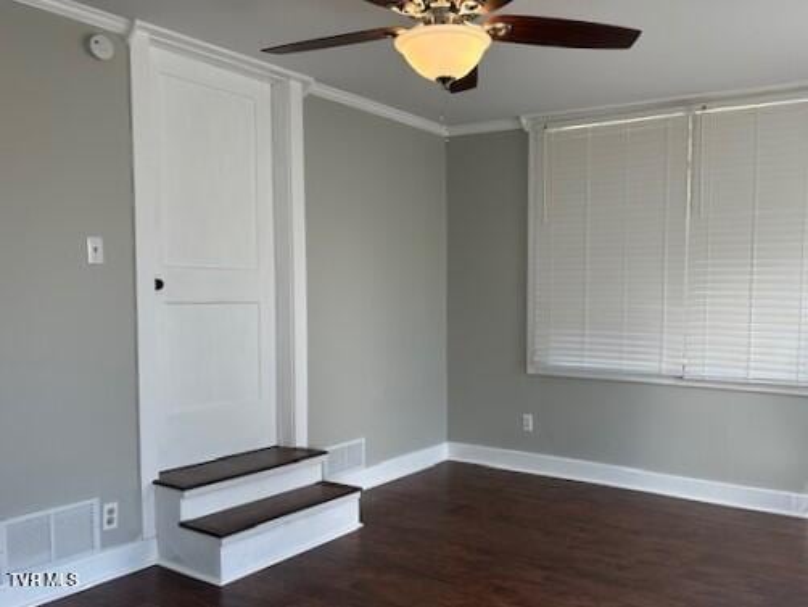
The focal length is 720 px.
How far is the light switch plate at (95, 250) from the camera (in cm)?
310.7
